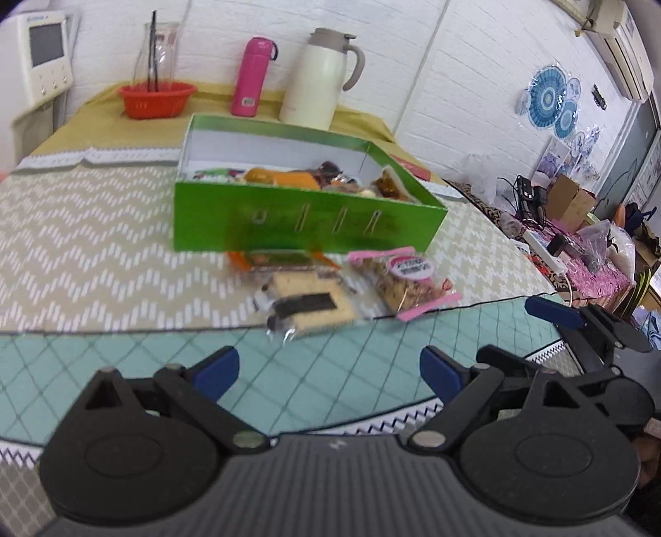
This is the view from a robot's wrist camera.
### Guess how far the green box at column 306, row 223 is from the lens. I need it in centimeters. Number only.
27.1

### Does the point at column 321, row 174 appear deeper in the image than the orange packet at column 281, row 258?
yes

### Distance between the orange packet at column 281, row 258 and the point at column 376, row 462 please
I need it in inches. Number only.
8.5

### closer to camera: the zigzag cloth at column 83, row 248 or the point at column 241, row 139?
zigzag cloth at column 83, row 248

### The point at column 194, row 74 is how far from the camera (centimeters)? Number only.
56.5

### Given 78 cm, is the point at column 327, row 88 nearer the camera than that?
yes

